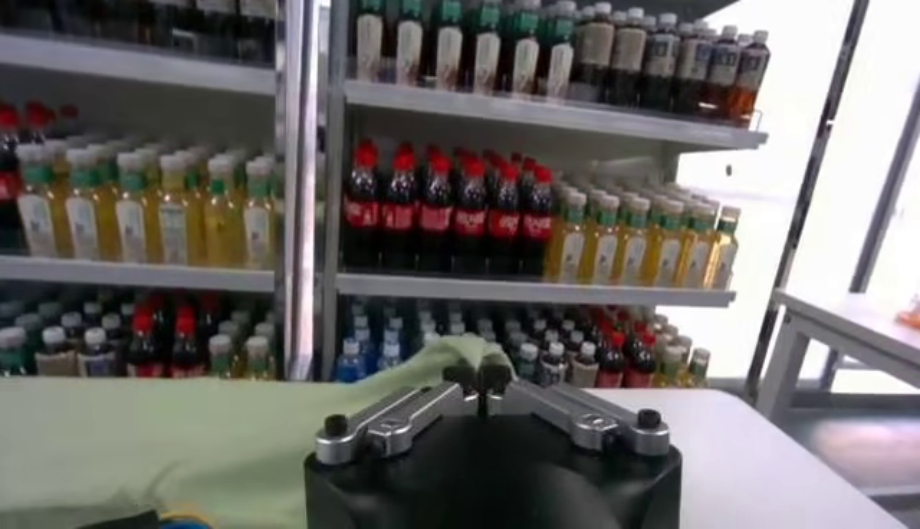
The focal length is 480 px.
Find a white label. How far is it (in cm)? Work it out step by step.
Position in the image: (81, 212)
Edge pixels: (79, 198), (86, 258)
Span in the image = sqrt((86 - 79)^2 + (258 - 198)^2) = 60 px
Real span: about 10.7 cm
Depth = focal length * real span / span in the image = 480 * 10.7 / 60 = 85.6 cm
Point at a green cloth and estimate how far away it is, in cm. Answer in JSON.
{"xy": [120, 447], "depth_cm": 31.2}
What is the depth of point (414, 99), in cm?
86.5
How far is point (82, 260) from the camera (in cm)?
84.4
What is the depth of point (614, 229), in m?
1.009
